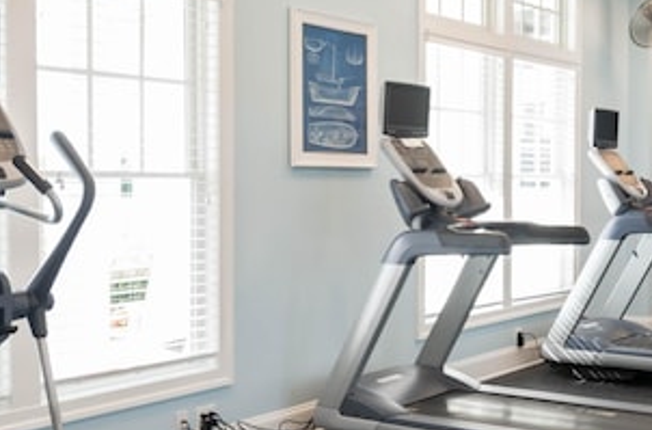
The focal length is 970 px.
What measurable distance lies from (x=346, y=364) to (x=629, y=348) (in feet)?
7.50

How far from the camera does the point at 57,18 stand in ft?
13.1

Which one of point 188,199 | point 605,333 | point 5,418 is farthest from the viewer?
point 605,333

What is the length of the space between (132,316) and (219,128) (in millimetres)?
925

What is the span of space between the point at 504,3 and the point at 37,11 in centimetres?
342

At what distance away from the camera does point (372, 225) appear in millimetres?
5368

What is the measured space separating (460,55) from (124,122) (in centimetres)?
257

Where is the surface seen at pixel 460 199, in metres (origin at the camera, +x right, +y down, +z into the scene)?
(0.63, -0.07, 4.50)

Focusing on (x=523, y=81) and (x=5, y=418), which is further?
(x=523, y=81)

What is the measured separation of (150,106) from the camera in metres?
4.34

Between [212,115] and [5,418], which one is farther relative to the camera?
[212,115]

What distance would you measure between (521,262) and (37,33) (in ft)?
12.7

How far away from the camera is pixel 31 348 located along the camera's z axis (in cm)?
388

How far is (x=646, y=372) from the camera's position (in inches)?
247

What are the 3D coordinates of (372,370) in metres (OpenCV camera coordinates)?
(0.25, 0.84, 5.19)

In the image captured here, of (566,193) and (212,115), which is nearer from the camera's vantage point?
(212,115)

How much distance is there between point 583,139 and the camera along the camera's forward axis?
715cm

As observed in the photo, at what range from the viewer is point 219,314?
14.9 feet

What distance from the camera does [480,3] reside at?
637 centimetres

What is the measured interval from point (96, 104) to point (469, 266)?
1.98m

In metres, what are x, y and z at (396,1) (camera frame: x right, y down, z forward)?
(0.40, -1.20, 5.50)

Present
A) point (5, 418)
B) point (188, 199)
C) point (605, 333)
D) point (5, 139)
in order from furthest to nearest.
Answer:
1. point (605, 333)
2. point (188, 199)
3. point (5, 418)
4. point (5, 139)

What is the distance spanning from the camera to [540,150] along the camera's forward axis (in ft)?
22.4
